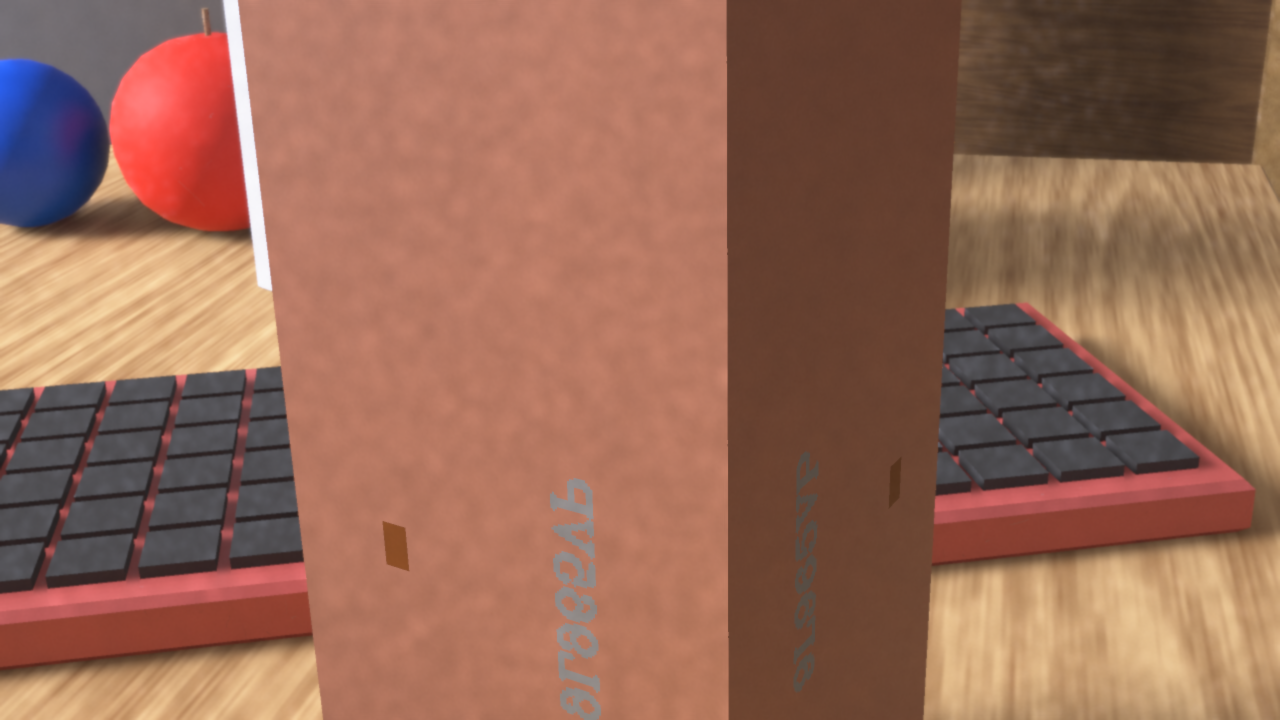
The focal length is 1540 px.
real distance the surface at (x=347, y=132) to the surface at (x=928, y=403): 9.5 cm
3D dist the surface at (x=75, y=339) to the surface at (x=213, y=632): 21.3 cm
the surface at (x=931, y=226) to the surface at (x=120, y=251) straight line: 45.0 cm
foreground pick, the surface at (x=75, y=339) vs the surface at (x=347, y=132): The surface at (x=347, y=132)
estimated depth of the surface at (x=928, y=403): 22.9 cm
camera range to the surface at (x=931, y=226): 21.7 cm
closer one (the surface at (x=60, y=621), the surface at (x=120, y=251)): The surface at (x=60, y=621)
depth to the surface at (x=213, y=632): 32.8 cm
